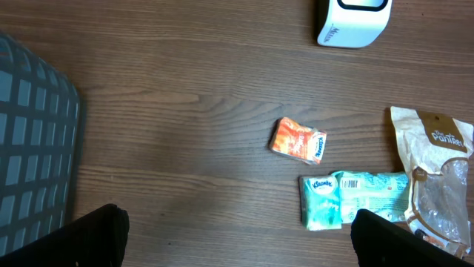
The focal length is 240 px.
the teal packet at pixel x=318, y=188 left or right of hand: right
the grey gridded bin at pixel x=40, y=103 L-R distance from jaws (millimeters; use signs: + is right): -202
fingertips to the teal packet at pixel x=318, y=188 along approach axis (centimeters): 20.6
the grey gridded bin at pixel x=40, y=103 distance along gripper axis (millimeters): 161
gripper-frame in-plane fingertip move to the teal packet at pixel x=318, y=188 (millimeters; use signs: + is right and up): (116, -149)
